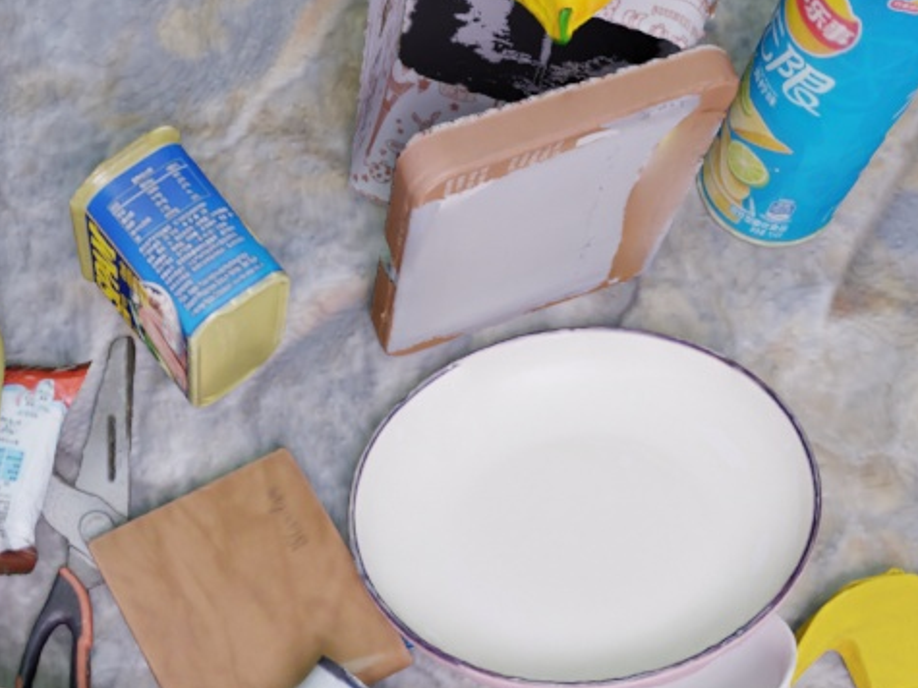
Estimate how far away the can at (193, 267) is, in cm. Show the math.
Edge pixels: (101, 164), (259, 368)
Actual size ≈ 11.1 cm
Size in pixels = √((259 - 101)² + (368 - 164)²) = 258 px
Focal length ≈ 1770 px
Distance = focal length · actual size / size in pixels = 1770 · 11.1 / 258 = 76.2 cm
